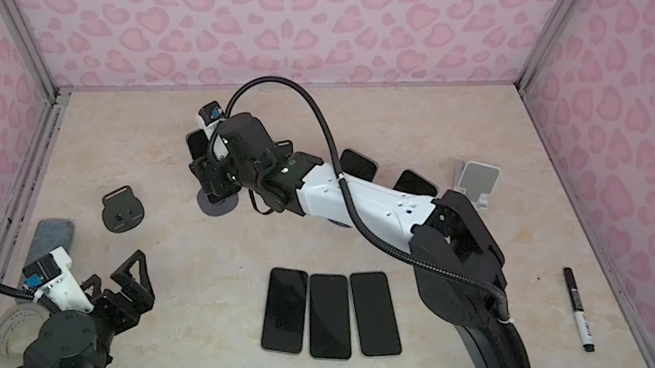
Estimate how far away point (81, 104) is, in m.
1.200
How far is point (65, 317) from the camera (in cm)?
53.4
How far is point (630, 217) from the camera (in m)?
0.940
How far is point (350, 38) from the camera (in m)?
1.162
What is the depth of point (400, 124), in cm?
116.2
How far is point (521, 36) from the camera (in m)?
1.162
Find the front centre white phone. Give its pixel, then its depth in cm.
(377, 331), 84.8 cm
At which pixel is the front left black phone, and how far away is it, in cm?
(331, 290), 89.5 cm
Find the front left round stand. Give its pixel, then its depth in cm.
(121, 212), 96.1 cm
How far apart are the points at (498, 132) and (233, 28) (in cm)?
65.8
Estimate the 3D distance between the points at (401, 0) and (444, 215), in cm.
63.4
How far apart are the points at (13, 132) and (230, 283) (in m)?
0.602
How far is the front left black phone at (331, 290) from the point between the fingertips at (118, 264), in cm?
38.7
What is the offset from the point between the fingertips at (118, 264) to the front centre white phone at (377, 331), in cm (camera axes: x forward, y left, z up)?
12.3, -40.8, -14.7
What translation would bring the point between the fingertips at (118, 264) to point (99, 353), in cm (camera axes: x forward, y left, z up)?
-13.3, -1.6, -6.9
